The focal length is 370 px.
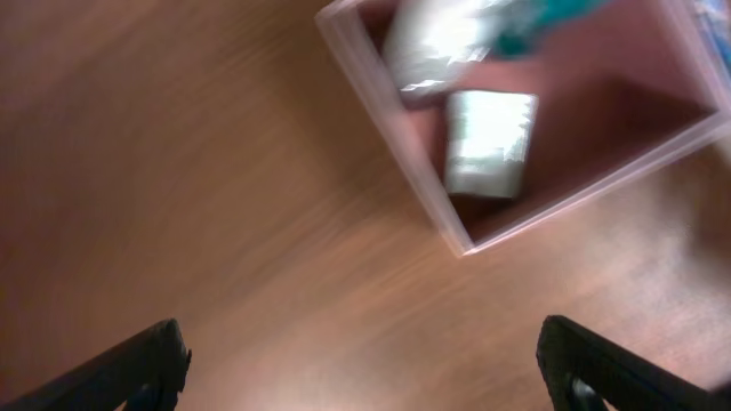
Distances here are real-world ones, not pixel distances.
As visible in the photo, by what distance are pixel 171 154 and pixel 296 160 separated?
12.3 centimetres

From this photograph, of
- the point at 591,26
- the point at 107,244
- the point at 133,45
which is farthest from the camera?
the point at 107,244

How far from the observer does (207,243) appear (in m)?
0.365

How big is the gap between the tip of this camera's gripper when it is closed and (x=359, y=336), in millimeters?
285

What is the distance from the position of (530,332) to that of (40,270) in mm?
500

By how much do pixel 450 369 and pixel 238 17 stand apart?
39.1cm

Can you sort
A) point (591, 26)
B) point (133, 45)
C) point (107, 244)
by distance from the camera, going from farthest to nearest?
point (107, 244) → point (133, 45) → point (591, 26)

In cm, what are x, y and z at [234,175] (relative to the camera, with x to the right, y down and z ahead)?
(-12.8, -3.0, 35.6)

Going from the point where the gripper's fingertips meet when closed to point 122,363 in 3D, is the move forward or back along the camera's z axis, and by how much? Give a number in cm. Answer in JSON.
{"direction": "back", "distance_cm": 2.4}

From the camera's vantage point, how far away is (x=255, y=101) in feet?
1.140

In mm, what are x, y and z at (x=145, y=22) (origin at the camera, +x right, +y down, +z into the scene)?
(-210, -174, 347)

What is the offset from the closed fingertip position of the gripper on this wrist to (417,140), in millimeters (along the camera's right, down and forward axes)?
(46, -93, 242)

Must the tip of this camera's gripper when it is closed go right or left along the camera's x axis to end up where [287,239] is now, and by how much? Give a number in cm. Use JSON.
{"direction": "left", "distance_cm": 7.7}

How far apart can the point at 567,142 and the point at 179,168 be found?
0.363 meters

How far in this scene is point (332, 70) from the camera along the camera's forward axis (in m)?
0.339

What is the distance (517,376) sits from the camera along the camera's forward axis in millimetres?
358

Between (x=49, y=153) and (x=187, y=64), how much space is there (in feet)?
0.559

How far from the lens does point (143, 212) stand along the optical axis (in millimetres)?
367

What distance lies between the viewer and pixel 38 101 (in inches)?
14.27

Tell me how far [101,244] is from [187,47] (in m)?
0.216

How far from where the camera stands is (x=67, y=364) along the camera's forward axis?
39.0cm

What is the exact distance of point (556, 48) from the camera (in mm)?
323

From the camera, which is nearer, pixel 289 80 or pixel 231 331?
pixel 289 80

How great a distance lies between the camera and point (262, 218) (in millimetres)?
359

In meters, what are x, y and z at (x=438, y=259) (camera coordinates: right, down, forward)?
(0.067, 0.050, 0.351)

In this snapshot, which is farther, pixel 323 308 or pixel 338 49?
pixel 323 308
